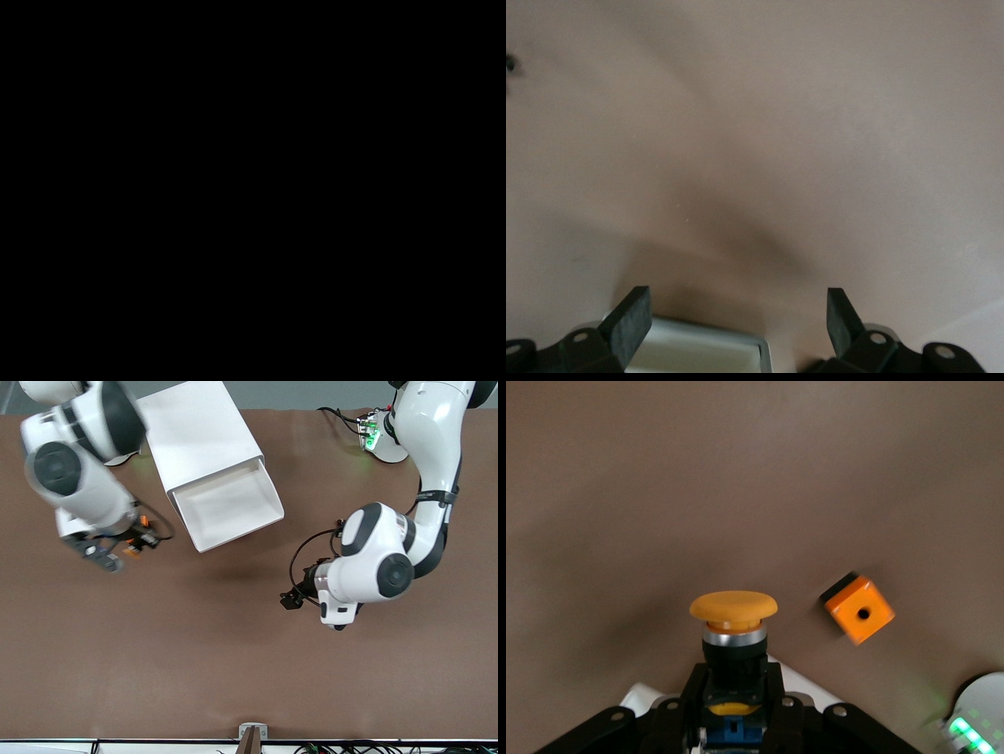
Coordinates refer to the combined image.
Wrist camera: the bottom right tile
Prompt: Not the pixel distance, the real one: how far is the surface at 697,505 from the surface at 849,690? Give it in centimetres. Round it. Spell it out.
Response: Forty-three centimetres

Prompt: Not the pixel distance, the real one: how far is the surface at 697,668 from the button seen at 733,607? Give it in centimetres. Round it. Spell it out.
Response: Four centimetres

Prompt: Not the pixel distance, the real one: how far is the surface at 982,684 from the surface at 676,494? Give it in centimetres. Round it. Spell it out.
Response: Sixty-six centimetres

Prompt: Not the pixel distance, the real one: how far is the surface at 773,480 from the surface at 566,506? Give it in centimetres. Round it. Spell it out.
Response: Thirty centimetres

